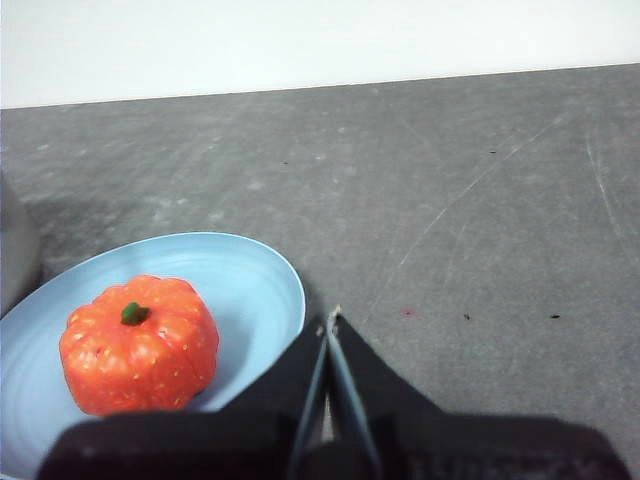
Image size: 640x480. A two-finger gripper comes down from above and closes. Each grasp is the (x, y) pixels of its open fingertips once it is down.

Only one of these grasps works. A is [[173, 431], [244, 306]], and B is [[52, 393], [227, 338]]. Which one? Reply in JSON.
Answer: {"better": "B", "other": "slips"}

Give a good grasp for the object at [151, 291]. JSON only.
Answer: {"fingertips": [[56, 391], [218, 309]]}

